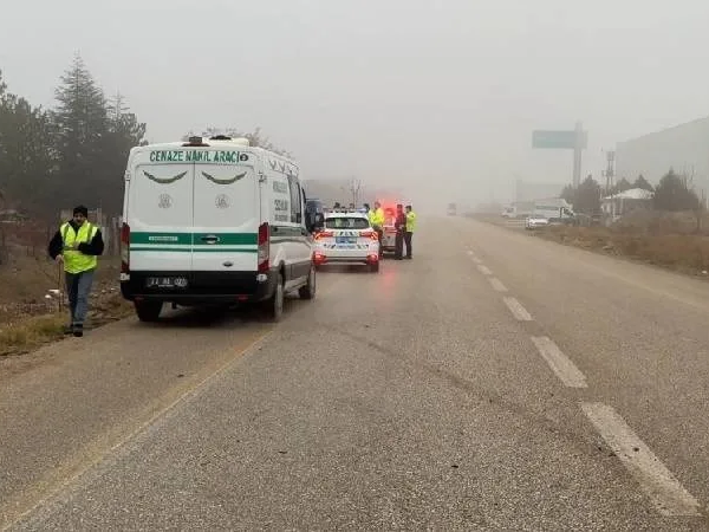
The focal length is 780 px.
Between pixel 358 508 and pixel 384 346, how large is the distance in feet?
16.6

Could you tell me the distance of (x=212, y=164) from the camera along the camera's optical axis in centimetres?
1080

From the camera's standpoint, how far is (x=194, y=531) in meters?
3.82

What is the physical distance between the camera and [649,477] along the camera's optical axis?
4.69 meters

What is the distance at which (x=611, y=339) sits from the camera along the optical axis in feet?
32.4

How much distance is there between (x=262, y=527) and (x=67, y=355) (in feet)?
18.1

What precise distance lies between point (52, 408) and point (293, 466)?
2.45 m

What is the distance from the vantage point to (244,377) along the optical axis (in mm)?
7379

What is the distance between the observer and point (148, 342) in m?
9.52

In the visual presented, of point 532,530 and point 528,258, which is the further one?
point 528,258

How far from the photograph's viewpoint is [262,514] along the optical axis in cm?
404

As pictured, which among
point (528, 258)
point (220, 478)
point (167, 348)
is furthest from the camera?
point (528, 258)

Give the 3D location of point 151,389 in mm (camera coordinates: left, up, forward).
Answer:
(1798, -1096, 6880)

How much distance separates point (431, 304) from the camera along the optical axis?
1361 centimetres

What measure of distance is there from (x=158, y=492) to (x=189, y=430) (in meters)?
1.21

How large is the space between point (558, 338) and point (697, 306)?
5.44m

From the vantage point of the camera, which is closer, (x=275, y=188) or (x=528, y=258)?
(x=275, y=188)

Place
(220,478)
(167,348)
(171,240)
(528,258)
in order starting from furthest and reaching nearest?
1. (528,258)
2. (171,240)
3. (167,348)
4. (220,478)

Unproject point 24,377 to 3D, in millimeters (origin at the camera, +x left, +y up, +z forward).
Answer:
(3191, -1079, 7447)

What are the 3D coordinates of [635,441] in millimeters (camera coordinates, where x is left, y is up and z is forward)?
(-1908, -1194, 5407)

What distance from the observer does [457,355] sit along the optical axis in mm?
8637

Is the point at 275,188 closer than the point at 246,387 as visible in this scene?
No

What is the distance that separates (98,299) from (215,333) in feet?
15.4
